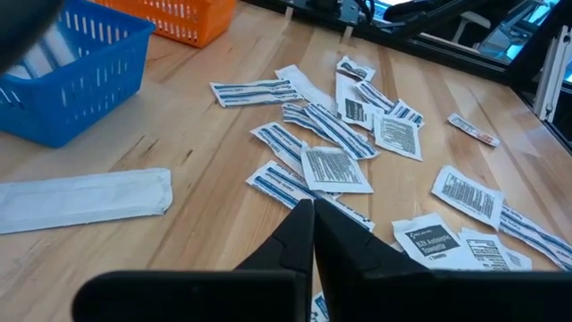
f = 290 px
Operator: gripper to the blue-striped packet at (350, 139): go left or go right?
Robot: right
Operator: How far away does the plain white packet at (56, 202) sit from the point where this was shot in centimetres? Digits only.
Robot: 16.1
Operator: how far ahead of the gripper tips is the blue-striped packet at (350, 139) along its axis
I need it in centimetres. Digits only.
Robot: 16.6
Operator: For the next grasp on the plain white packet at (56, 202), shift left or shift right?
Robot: left
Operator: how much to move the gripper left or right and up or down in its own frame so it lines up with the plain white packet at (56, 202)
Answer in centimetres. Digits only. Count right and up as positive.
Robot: -14.0, -2.0
